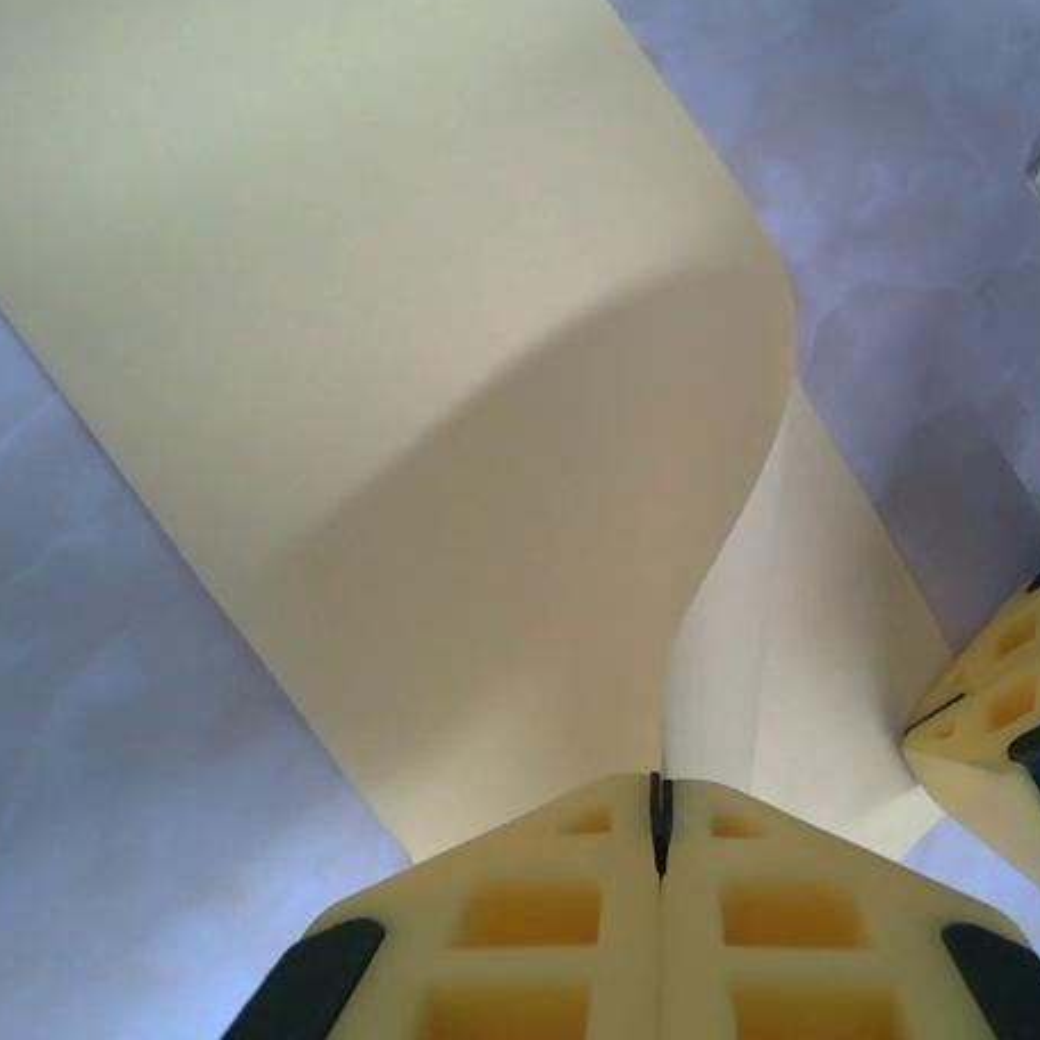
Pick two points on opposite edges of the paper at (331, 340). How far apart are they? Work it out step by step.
Physical size ≈ 10.5 cm
Edge pixels: (135, 486), (668, 93)
Size in the image = √((668 - 135)² + (486 - 93)²) = 662 px
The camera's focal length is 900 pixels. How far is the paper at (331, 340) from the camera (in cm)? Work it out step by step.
Depth = focal length × physical size / size in the image = 900 × 10.5 / 662 = 14.3 cm
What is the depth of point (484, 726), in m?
0.139
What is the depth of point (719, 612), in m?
0.154
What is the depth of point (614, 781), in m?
0.089
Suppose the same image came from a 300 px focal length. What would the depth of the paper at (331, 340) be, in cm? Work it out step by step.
Depth = focal length × physical size / size in the image = 300 × 10.5 / 662 = 4.8 cm
